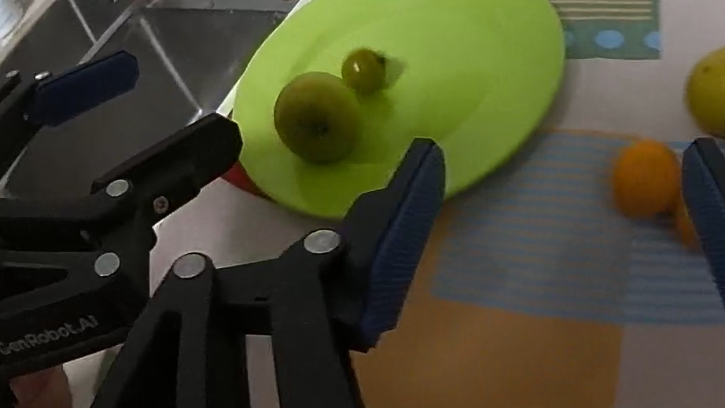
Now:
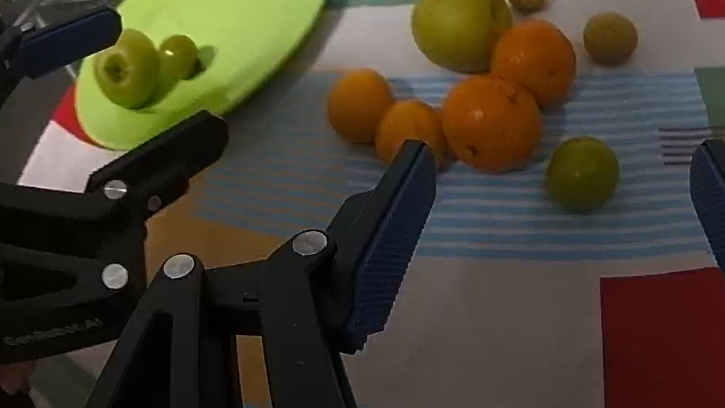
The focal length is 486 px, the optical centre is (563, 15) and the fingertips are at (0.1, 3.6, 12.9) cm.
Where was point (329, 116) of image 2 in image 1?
[613, 186]
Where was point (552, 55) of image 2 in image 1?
out of view
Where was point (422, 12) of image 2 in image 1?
[705, 82]
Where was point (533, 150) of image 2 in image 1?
out of view
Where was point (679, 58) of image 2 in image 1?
out of view
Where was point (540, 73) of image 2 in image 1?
out of view
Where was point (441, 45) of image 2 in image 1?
out of view
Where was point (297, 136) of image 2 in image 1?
[564, 205]
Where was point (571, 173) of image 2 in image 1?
out of view
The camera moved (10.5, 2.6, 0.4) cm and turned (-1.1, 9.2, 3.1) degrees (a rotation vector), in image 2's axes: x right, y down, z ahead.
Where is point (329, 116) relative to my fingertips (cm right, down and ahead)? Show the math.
Match in image 1: (613, 186)
Lens distortion: too large to triangulate
Estimated depth ≈ 20.6 cm
Right of the camera ≈ -11.0 cm
Down from the camera ≈ 4.8 cm
From the fingertips = (right, down, depth) - fingertips = (-11.0, 4.8, 20.6) - (0.1, 3.6, 12.9) = (-11.1, 1.2, 7.7) cm
Between the fingers? no
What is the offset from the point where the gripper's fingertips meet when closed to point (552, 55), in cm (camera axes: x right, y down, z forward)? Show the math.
Match in image 1: out of view, so can't triangulate
Estimated depth ≈ 21.8 cm
Right of the camera = (x - centre x) · depth / focal length = (552 - 563) · 21.8 / 486 = -0.5 cm
Down from the camera = (y - centre y) · depth / focal length = (55 - 15) · 21.8 / 486 = 1.8 cm
From the fingertips = (right, down, depth) - fingertips = (-0.5, 1.8, 21.8) - (0.1, 3.6, 12.9) = (-0.6, -1.8, 8.9) cm
Between the fingers? no
